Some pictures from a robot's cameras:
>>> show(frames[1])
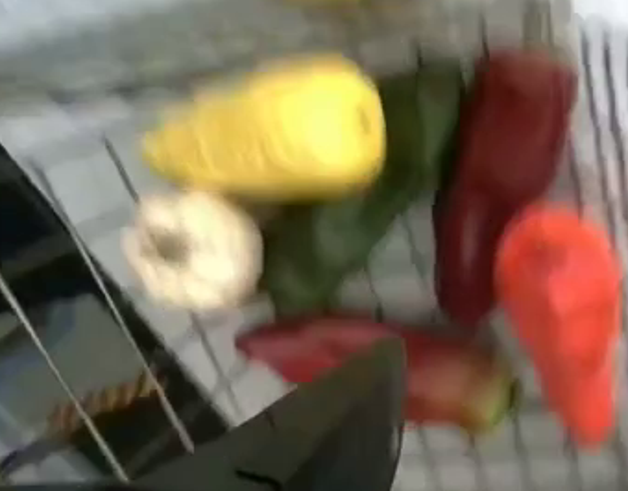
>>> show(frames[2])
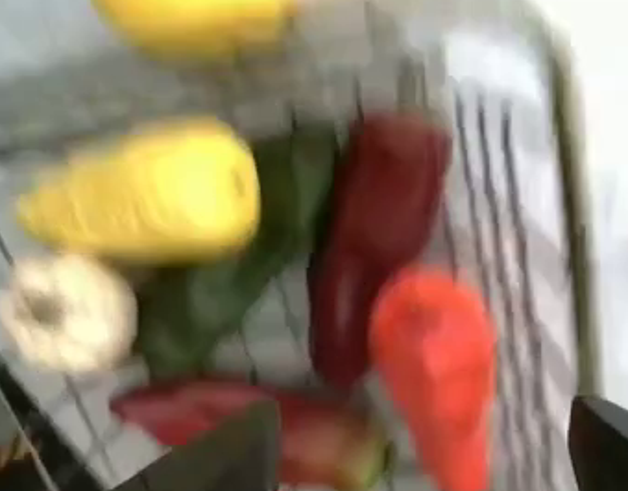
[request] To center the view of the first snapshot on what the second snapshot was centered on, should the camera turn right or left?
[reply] right
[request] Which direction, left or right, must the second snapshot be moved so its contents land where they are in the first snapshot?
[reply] right
